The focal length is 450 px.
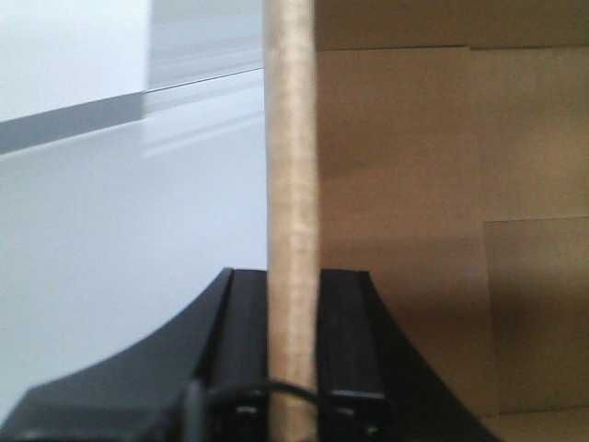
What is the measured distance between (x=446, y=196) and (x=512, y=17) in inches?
4.95

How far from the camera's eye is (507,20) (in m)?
0.305

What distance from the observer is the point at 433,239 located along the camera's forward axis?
325mm

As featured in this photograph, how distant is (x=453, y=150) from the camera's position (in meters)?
0.333

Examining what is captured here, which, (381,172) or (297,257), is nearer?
(297,257)

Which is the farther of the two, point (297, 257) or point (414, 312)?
point (414, 312)

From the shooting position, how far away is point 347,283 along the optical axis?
10.5 centimetres

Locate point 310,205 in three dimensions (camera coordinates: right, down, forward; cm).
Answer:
(0.6, 0.1, 9.4)

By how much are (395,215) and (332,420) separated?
0.259 m

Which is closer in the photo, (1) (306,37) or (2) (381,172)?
(1) (306,37)

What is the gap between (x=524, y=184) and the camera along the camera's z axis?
34.1 cm

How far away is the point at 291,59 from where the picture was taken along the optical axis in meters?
0.097

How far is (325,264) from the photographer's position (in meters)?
0.321

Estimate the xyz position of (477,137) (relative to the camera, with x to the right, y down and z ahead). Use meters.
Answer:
(0.144, -0.047, 0.340)

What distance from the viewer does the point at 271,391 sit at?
0.082m

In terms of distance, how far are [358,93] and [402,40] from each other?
4.7 centimetres

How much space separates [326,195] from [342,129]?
5.0cm

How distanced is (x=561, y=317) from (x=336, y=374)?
1.073 feet

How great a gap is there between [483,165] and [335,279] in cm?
27.6

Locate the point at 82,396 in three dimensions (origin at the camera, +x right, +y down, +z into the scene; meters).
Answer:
(-0.027, 0.026, 0.061)

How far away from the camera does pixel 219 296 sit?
0.098m
